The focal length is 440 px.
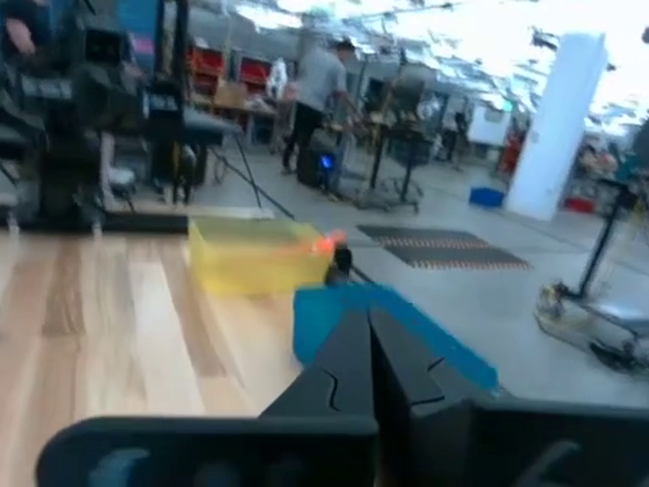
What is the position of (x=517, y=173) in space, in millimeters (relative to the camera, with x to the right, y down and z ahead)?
(2406, -870, 5548)

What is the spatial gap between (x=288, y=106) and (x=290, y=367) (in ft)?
16.67

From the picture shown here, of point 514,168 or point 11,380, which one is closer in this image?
point 11,380

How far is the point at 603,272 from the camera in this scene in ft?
10.92

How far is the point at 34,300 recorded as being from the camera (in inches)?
17.96

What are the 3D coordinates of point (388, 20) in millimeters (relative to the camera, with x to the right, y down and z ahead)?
(764, -2665, 5270)

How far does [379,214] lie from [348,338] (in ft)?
15.57

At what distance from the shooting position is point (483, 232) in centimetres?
491.5

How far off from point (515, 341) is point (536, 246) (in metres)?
2.60

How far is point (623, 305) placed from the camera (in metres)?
3.00

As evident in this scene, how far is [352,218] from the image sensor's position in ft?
14.54

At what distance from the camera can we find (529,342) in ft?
8.36

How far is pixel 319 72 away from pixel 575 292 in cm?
341.1

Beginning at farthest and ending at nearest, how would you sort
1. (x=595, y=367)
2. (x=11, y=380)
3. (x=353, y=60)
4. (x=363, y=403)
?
1. (x=353, y=60)
2. (x=595, y=367)
3. (x=11, y=380)
4. (x=363, y=403)

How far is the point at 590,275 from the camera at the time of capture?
316.5 cm

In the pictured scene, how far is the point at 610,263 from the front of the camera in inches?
134.76

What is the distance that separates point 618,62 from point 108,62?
18.968 feet

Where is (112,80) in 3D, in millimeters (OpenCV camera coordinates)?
(-250, -192, 506)

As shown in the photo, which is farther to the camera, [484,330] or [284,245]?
[484,330]

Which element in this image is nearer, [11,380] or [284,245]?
[11,380]

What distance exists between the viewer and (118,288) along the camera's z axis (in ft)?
1.70

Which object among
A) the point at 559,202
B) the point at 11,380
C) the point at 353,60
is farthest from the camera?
the point at 559,202
